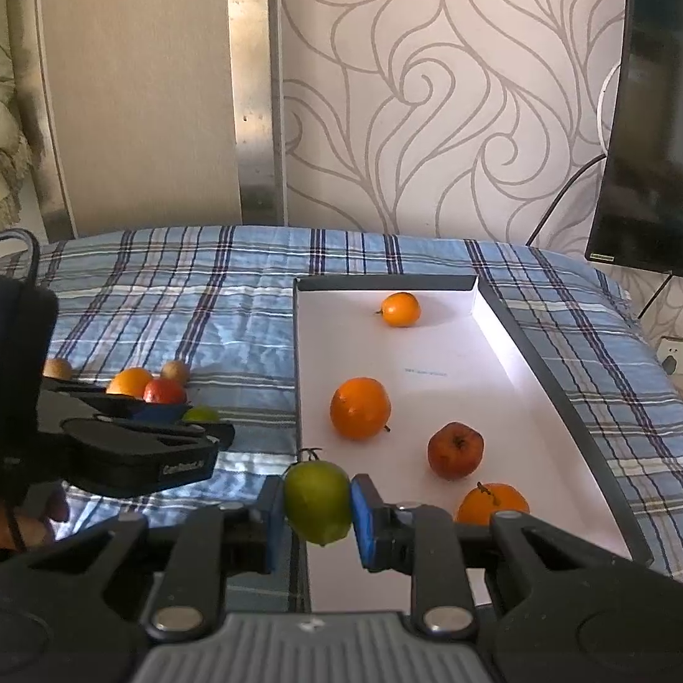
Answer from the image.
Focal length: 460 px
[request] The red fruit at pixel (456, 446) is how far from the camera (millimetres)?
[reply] The red fruit at pixel (456, 446) sits about 251 millimetres away.
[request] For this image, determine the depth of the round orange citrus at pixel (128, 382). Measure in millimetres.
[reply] The camera is 318 millimetres from the round orange citrus at pixel (128, 382).
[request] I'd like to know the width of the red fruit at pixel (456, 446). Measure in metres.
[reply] Somewhere near 0.034 metres.
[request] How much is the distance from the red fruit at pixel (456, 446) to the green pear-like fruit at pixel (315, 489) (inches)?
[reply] Looks like 5.7 inches.
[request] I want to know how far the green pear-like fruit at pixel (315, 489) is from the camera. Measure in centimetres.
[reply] Somewhere near 13.3 centimetres.
